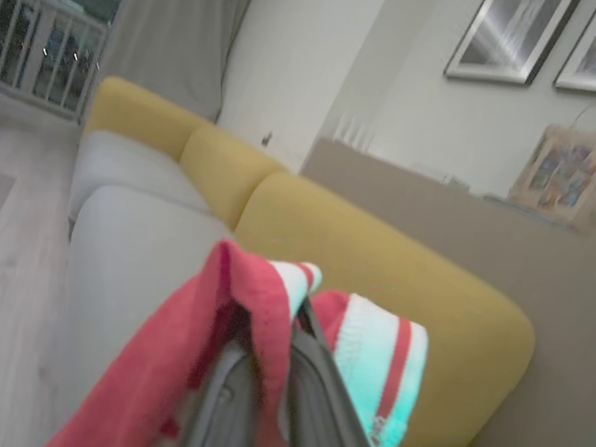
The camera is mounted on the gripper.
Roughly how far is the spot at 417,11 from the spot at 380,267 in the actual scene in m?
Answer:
They're about 1.7 meters apart.
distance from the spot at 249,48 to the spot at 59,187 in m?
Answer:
Straight line: 1.9 meters.
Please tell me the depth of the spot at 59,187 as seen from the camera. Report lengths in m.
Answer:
Roughly 2.0 meters from the viewpoint.
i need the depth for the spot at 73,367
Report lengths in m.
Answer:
0.7 meters from the camera.
